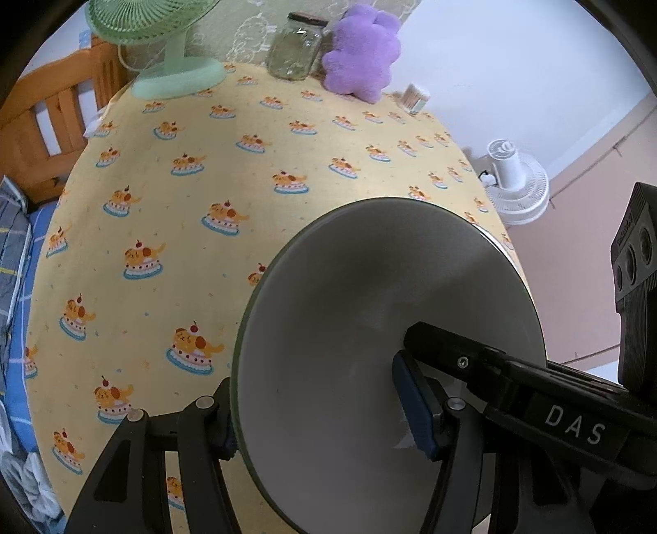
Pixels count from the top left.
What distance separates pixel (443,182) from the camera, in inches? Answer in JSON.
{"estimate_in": 14.6}
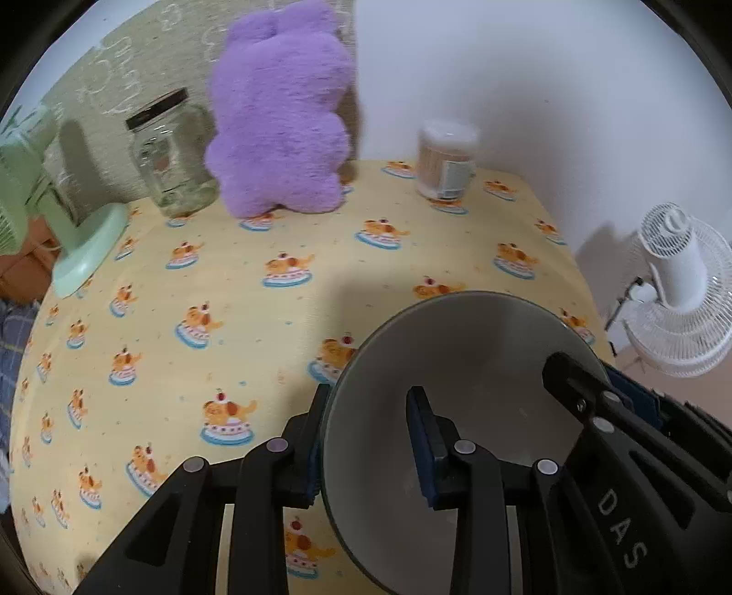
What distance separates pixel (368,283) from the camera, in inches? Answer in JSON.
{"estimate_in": 7.9}
